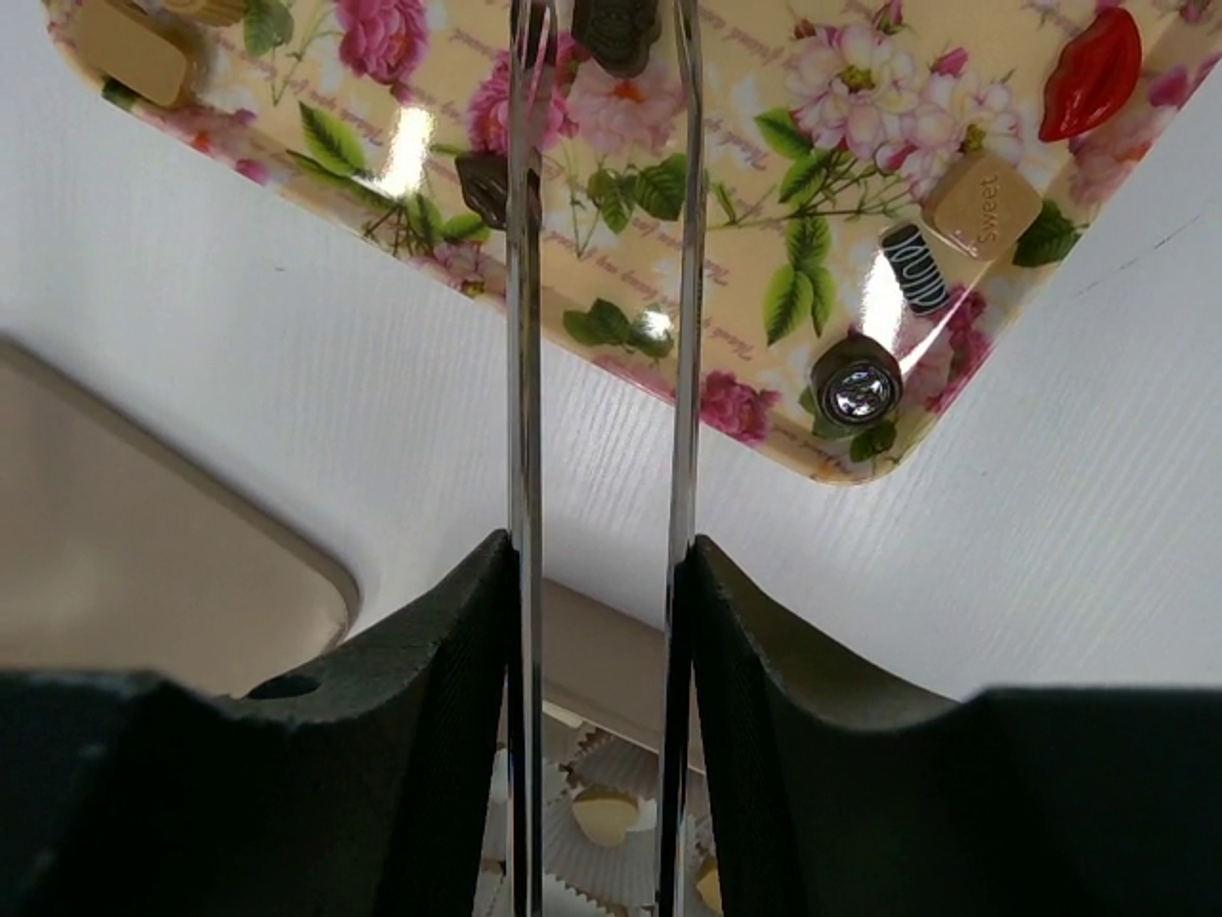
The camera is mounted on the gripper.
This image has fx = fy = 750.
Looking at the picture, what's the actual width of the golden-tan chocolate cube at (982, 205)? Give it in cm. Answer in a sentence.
A grasp on the golden-tan chocolate cube at (982, 205) requires a jaw opening of about 2.7 centimeters.
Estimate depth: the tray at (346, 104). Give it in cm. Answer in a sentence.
The camera depth at the tray at (346, 104) is 22.9 centimeters.
